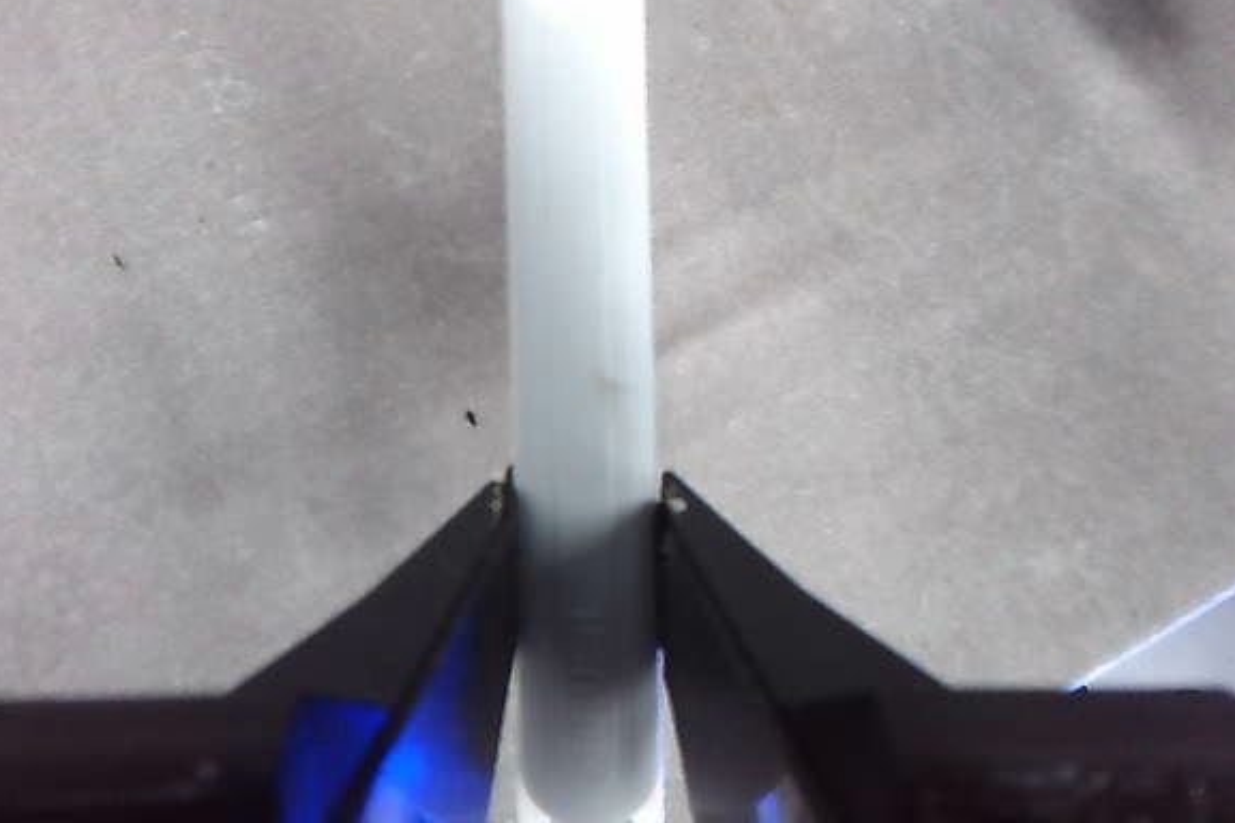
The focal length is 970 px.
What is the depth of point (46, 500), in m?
0.295
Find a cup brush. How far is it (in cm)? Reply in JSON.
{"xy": [575, 181], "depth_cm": 11.5}
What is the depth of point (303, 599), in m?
0.290
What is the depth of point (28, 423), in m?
0.302
